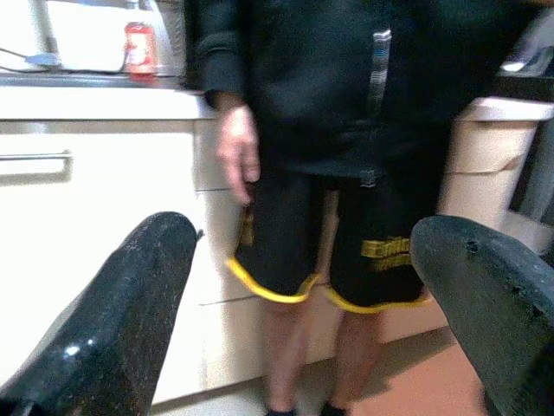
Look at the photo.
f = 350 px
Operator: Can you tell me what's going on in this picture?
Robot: A person in a dark zip-up top and black shorts with yellow trim stands in front of pale cabinets and a counter, with two dark gripper fingers in the foreground.
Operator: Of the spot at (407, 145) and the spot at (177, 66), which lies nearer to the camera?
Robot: The spot at (407, 145).
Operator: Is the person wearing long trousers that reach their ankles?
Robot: No, they're wearing shorts.
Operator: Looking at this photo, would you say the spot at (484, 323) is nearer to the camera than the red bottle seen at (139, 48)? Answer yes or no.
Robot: Yes.
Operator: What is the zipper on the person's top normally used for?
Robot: Opening and closing the garment.
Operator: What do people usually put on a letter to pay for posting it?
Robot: A postage stamp.
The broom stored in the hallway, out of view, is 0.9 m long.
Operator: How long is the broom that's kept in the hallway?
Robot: The broom in the hallway is 0.9 m long.
